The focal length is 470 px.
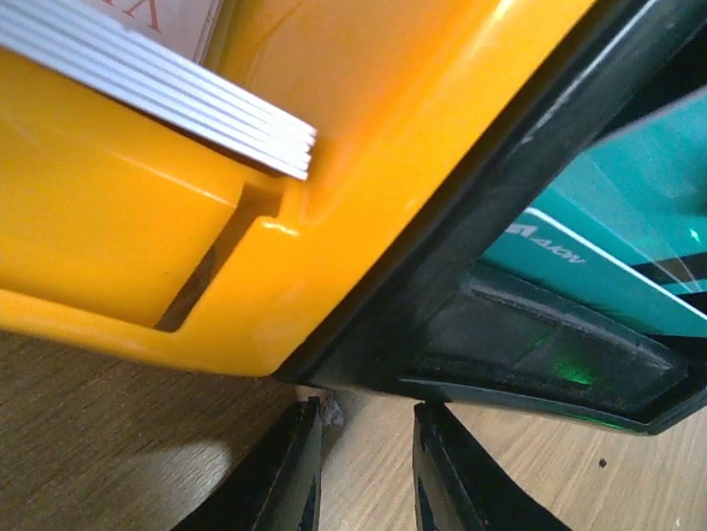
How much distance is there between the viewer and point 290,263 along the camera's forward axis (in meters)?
0.05

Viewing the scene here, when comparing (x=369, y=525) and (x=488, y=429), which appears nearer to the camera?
(x=369, y=525)

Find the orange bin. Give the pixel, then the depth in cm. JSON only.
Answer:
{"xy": [125, 208], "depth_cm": 4.2}

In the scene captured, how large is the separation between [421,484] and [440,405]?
1.7 cm

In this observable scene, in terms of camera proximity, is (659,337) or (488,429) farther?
(488,429)

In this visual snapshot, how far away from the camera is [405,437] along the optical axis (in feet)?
0.38

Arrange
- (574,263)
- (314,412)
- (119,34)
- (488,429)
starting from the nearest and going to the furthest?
1. (119,34)
2. (574,263)
3. (314,412)
4. (488,429)

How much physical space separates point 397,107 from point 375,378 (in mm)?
39

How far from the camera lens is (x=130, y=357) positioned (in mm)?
51

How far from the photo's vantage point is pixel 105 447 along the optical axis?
0.251ft

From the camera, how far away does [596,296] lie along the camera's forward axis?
82 mm

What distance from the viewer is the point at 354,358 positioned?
0.198ft

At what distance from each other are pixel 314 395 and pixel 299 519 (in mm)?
25

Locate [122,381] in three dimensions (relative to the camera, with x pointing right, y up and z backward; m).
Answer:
(-0.039, -0.019, -0.079)

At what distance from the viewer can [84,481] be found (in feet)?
0.24

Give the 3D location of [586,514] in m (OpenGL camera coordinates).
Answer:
(0.081, -0.086, -0.161)

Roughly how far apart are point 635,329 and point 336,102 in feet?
0.28

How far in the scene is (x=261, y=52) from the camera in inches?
2.60
